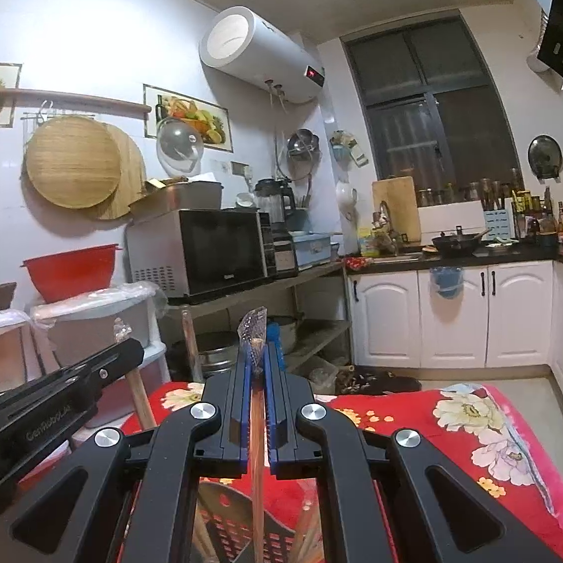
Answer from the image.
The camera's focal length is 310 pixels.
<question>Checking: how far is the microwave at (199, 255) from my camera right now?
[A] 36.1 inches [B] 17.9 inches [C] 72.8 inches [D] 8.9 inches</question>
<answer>A</answer>
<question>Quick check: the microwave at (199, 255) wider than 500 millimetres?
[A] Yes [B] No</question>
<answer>B</answer>
